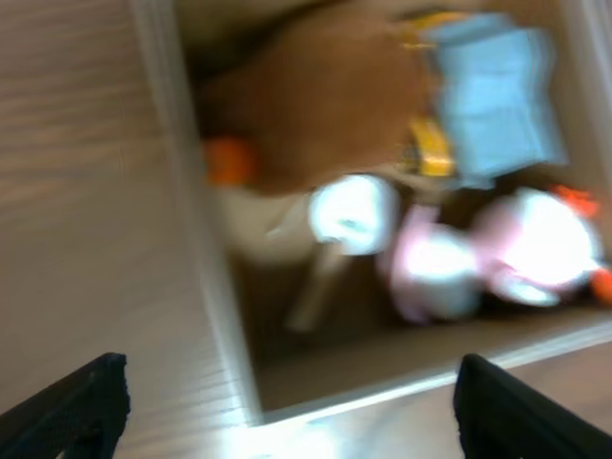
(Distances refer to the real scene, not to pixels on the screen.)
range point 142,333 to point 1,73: 182 millimetres
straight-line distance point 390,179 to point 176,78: 147 millimetres
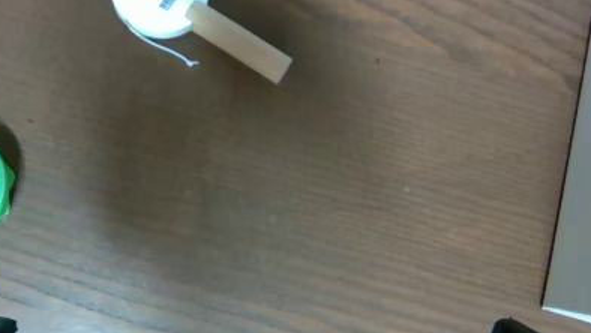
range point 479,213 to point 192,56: 183 millimetres
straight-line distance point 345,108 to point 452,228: 90 millimetres
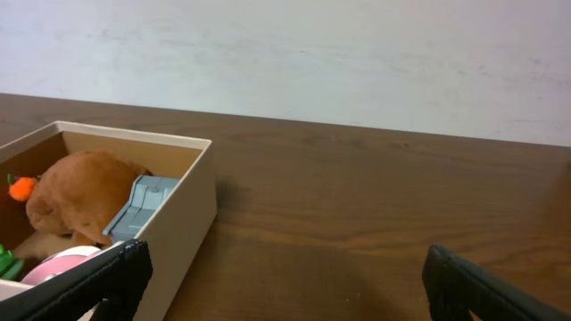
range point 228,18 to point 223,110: 177 millimetres
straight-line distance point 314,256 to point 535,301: 262 millimetres
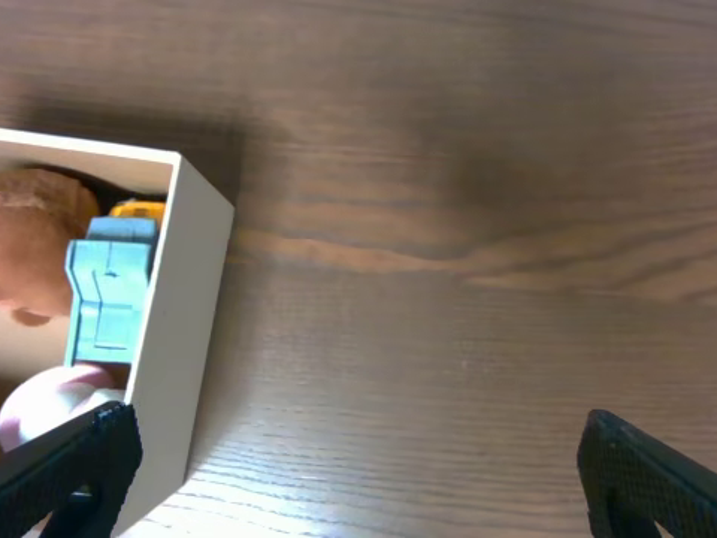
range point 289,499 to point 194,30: 334 millimetres
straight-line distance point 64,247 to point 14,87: 176 millimetres
